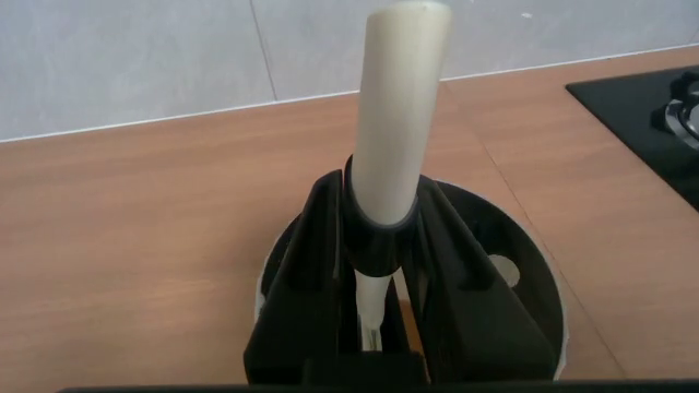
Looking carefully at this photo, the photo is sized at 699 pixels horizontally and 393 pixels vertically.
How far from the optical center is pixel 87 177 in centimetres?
53.9

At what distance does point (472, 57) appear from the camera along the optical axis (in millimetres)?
686

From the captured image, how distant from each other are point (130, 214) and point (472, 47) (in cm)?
64.6

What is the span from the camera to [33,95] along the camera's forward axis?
2.016 feet

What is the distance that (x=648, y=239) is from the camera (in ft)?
1.426

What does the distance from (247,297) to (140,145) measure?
0.369m

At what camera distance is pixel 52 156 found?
578 millimetres

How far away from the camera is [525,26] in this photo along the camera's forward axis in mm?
657

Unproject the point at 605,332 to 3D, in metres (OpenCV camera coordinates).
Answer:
(0.262, 0.133, 0.357)

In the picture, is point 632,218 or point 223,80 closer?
point 632,218

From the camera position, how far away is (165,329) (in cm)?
36.9

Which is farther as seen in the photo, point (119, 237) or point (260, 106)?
point (260, 106)

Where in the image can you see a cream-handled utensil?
(399,98)

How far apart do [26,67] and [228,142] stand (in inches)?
14.01

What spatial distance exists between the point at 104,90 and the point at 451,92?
2.092 ft

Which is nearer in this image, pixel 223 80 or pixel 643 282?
pixel 643 282

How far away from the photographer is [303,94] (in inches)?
27.00

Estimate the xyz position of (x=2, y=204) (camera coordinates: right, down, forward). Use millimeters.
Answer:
(-497, 4, 504)
